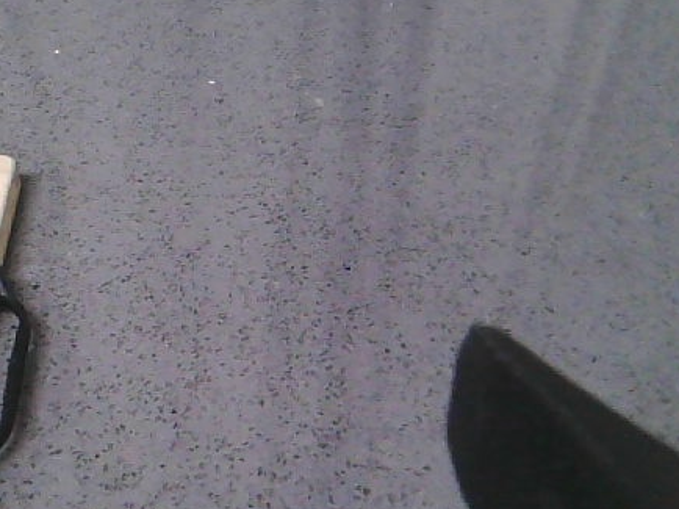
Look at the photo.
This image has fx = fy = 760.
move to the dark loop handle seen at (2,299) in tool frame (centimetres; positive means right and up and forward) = (-10, -10, 20)
